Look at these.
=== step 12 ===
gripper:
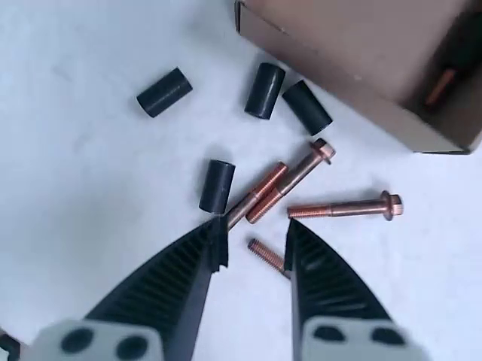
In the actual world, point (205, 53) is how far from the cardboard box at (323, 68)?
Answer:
Around 83 mm.
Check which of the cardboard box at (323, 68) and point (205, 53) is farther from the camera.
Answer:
Point (205, 53).
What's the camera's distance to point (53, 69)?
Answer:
Around 229 mm.
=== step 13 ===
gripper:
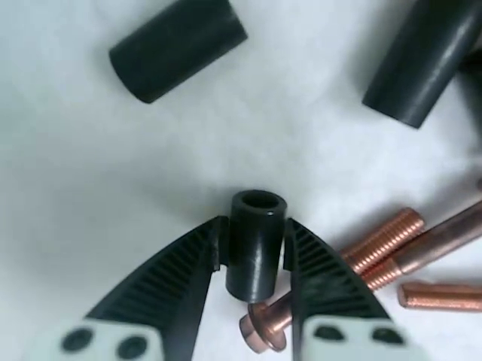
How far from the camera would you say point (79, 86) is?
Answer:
Around 98 mm.
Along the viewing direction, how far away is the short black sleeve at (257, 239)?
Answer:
Around 105 mm.
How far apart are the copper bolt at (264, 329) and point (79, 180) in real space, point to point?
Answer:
Around 79 mm.
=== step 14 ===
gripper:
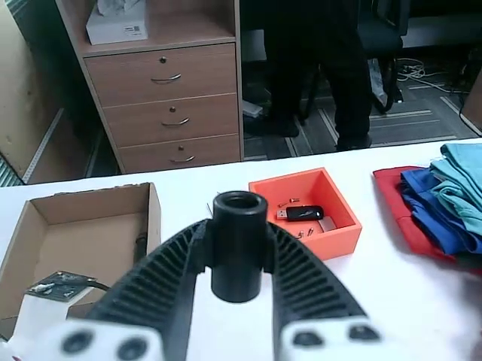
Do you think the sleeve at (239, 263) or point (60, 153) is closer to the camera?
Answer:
The sleeve at (239, 263).
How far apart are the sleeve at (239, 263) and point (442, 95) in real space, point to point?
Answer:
Around 1954 mm.
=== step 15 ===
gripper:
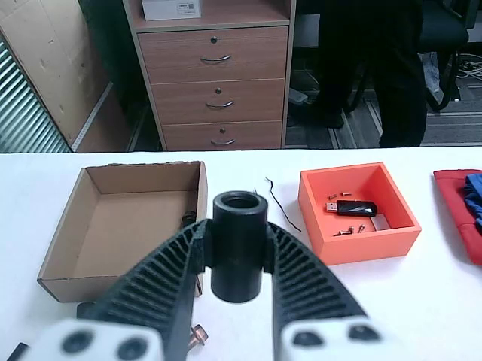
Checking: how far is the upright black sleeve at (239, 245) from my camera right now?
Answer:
Around 135 mm.
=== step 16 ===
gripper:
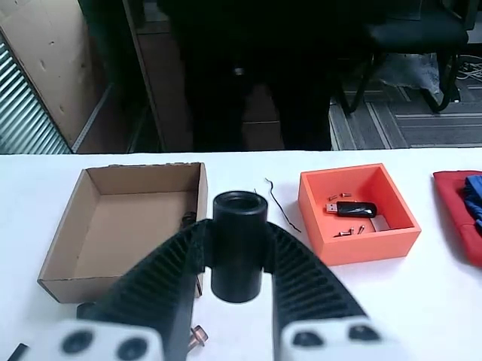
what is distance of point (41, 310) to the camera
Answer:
Around 347 mm.
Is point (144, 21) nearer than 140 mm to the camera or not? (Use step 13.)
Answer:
Yes.
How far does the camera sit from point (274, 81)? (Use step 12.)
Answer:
Around 216 mm.
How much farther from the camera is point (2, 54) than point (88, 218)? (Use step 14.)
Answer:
Around 659 mm.
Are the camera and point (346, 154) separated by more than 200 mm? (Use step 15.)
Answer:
Yes.
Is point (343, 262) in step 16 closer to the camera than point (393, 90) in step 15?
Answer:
Yes.
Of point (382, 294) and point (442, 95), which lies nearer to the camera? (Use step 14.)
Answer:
Point (382, 294).
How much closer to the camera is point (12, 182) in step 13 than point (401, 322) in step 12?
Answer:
131 mm.
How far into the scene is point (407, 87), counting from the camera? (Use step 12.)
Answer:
Around 227 mm.
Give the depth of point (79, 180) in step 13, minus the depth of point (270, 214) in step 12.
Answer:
-126 mm.
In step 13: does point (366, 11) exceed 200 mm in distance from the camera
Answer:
No.
